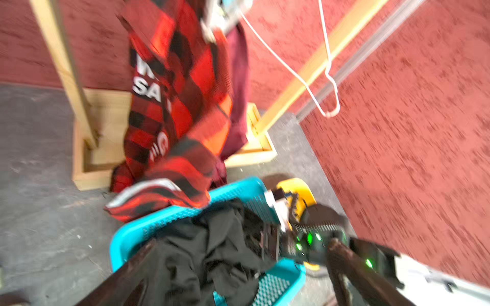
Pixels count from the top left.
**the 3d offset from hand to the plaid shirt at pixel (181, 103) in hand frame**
2.9 inches left, then 1.7 inches up, then 5.6 inches forward.

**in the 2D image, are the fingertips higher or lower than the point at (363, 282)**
Higher.

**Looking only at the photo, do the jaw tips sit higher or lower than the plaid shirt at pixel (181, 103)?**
Lower.

